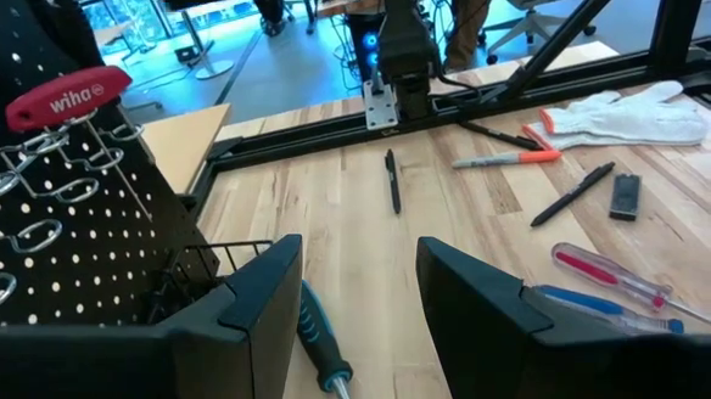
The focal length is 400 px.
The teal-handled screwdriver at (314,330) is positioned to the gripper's left.
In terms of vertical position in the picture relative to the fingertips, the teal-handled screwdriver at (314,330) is further down.
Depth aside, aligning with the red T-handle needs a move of 0.180 metres to the left and 0.021 metres up.
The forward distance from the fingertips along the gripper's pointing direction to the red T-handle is 0.156 metres.
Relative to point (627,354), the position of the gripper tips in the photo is higher.
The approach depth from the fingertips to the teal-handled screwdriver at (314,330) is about 0.206 metres.
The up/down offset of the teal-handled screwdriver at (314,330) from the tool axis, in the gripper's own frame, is 0.199 metres down.
